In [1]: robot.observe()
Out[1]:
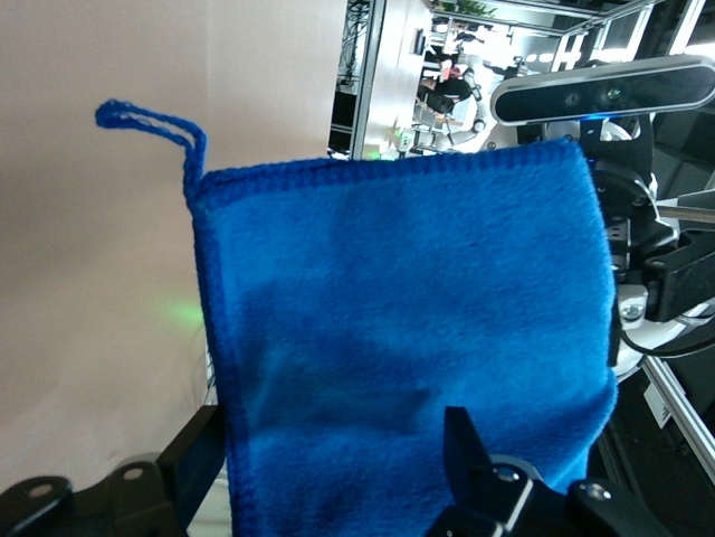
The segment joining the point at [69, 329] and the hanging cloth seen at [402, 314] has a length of 488 millimeters.
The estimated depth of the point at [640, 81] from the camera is 243 millimeters.
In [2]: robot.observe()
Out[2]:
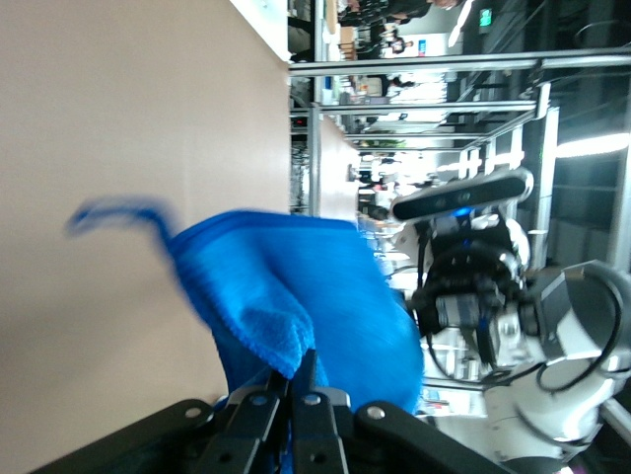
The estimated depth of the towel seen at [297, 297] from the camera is 172 millimeters.
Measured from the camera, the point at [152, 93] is 609 millimeters away.
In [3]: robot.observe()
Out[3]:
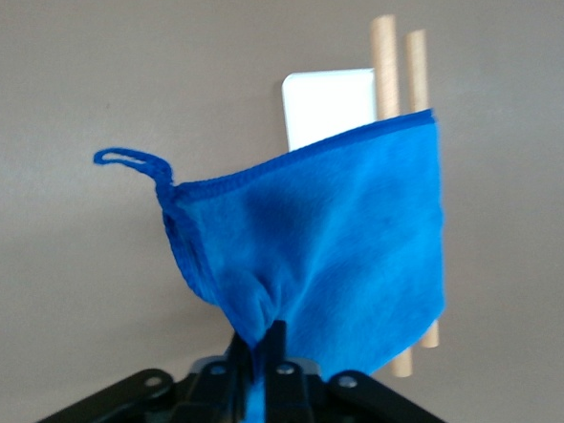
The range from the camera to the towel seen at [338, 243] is 232 millimeters.
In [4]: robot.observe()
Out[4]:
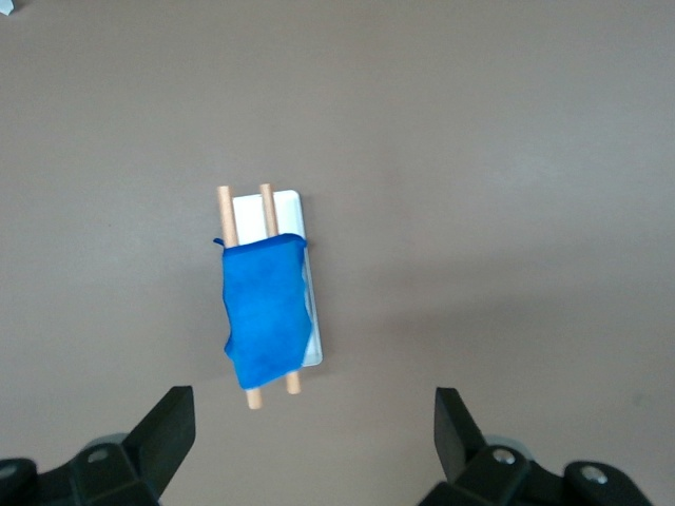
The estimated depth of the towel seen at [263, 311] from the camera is 433 millimeters.
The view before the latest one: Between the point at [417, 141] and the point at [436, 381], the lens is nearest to the point at [417, 141].
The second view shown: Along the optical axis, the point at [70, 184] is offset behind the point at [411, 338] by 274 millimeters.
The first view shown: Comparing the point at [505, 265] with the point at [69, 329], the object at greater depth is the point at [69, 329].
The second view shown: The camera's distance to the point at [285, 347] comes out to 140 millimeters.
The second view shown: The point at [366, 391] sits 171 millimeters from the camera.
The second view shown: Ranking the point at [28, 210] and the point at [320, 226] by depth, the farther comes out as the point at [28, 210].
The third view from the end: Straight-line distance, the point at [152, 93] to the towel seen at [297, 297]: 571 millimeters.
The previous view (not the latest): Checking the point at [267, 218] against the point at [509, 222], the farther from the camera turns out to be the point at [509, 222].
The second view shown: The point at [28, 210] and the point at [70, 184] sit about 65 millimeters from each other.
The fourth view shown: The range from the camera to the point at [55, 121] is 548 millimeters.
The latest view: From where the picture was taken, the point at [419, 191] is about 569 millimeters away.
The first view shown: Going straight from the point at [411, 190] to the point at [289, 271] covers 50 millimeters.
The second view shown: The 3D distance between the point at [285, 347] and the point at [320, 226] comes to 66 millimeters.
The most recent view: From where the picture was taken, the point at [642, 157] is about 580 millimeters away.
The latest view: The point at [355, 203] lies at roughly 566 millimeters from the camera.
